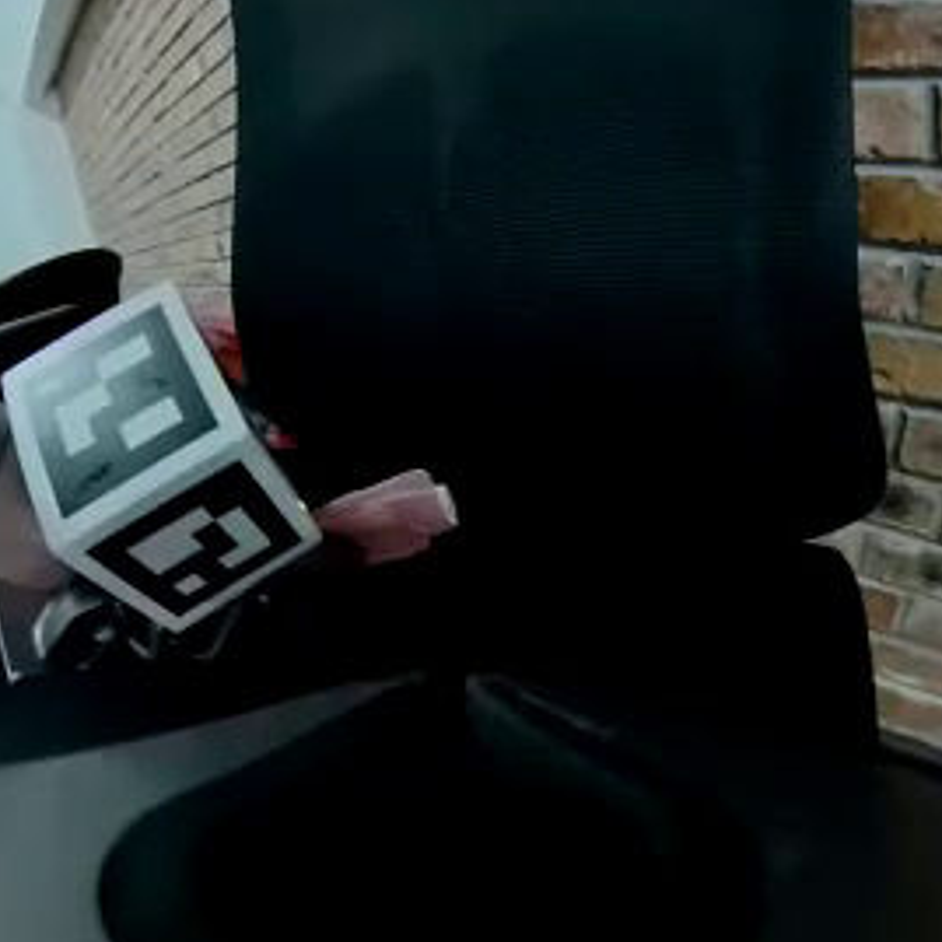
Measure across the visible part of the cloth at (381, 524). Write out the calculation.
Actual size ≈ 6.7 cm
Edge pixels: (342, 539), (454, 499)
Apparent size = √((454 − 342)² + (539 − 499)²) = 119 px
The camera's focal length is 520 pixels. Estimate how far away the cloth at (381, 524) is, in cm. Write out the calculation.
Distance from the camera = focal length × actual size ÷ apparent size = 520 × 6.7 ÷ 119 = 29.3 cm
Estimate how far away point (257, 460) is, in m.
0.14
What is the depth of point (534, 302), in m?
0.31
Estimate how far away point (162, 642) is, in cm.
18.9
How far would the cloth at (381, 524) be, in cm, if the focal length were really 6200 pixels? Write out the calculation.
Distance from the camera = focal length × actual size ÷ apparent size = 6200 × 6.7 ÷ 119 = 349.1 cm
